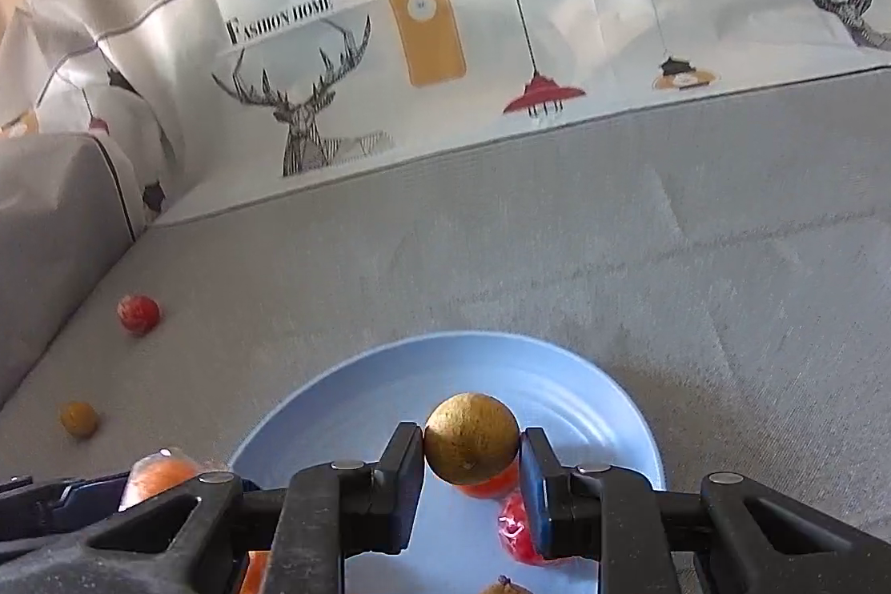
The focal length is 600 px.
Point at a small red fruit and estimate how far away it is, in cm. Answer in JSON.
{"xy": [138, 313], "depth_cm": 42.3}
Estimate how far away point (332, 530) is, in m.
0.077
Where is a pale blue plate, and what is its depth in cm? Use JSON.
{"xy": [342, 414], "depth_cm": 29.5}
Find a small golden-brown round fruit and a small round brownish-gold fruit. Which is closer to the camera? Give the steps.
Small golden-brown round fruit: at (79, 418), depth ≈ 34.3 cm
Small round brownish-gold fruit: at (471, 432), depth ≈ 12.9 cm
Comparison: 12.9 < 34.3
Closer: small round brownish-gold fruit
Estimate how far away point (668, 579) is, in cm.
6.4
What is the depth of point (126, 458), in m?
0.326
